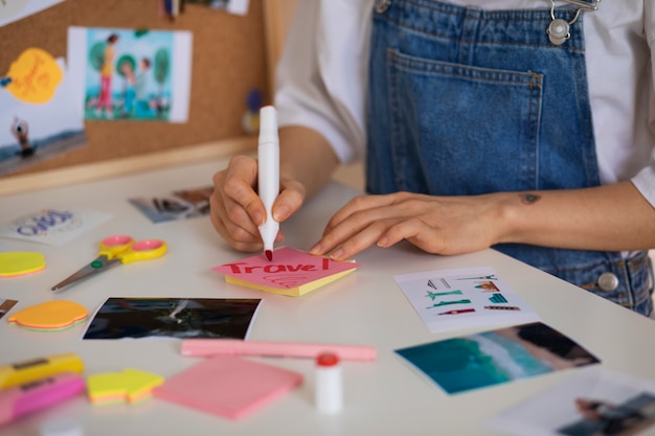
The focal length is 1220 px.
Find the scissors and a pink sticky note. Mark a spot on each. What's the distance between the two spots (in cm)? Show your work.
Scissors: pixel (117, 255), depth ≈ 99.7 cm
Pink sticky note: pixel (286, 272), depth ≈ 93.5 cm
Offset in the image plane ≈ 14.0 cm
Depth offset = 99.7 − 93.5 = 6.2 cm
Distance = √(offset in the image plane² + depth offset²) = √(14.0² + 6.2²) = 15.3 cm
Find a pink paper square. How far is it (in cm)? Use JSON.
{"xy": [228, 386], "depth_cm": 76.9}
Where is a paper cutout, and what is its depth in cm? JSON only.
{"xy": [496, 358], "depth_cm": 80.2}
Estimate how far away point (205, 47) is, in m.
1.316
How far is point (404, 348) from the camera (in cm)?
81.5
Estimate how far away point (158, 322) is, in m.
0.864
